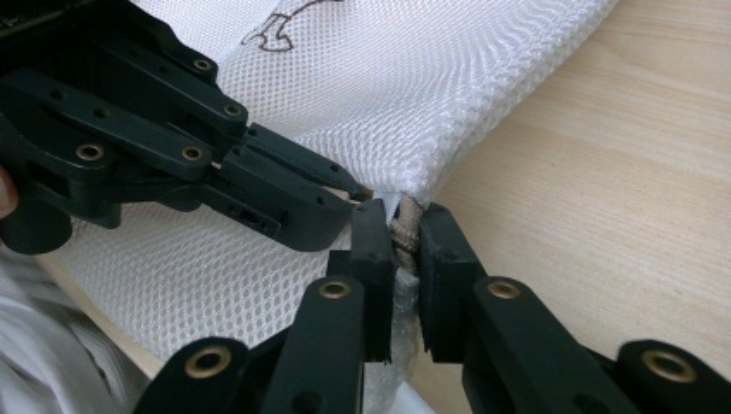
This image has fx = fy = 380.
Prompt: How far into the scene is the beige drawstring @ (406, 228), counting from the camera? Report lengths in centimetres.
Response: The beige drawstring @ (406, 228) has a depth from the camera of 9.5cm.

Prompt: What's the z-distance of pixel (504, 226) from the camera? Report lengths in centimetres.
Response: Relative to the camera, pixel (504, 226) sits at a depth of 16.1cm.

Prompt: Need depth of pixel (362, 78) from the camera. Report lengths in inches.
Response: From where the picture was taken, pixel (362, 78) is about 8.2in away.

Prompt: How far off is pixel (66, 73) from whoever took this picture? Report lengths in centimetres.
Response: Pixel (66, 73) has a depth from the camera of 12.3cm.

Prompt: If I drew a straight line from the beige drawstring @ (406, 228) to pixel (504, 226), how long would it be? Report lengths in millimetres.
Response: The 3D distance between the beige drawstring @ (406, 228) and pixel (504, 226) comes to 82mm.

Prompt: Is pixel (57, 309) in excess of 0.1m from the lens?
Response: Yes.

